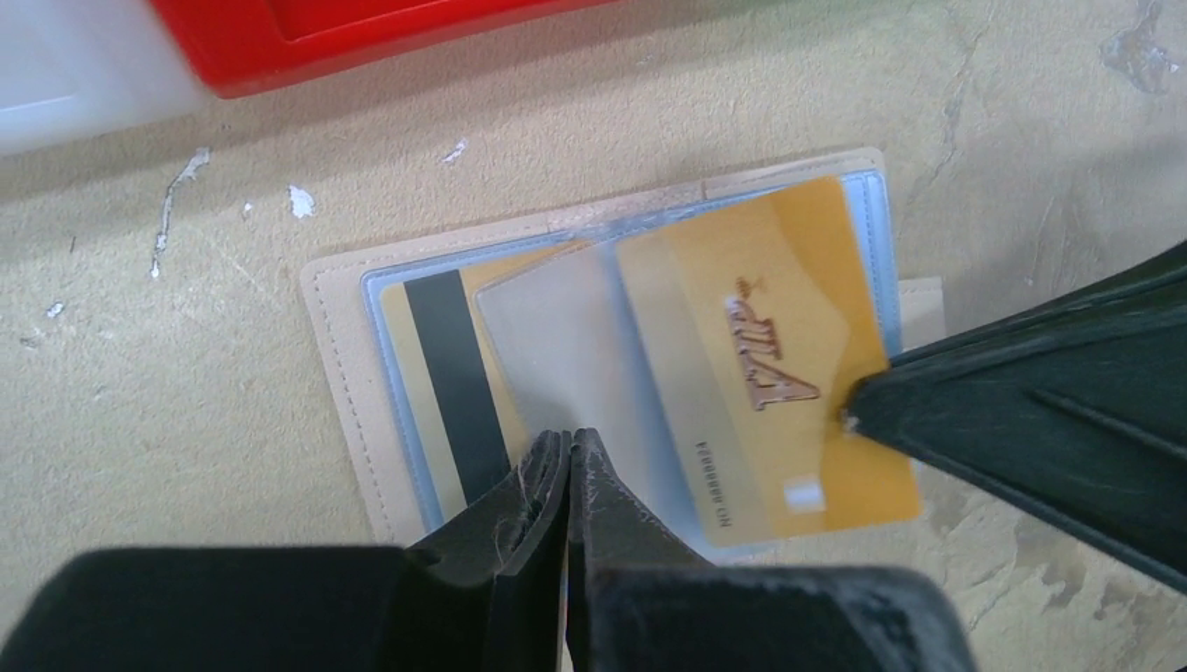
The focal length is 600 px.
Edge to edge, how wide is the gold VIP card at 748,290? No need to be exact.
5 centimeters
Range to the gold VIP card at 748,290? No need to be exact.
14 centimeters
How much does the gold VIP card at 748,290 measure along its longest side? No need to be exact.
8 centimeters
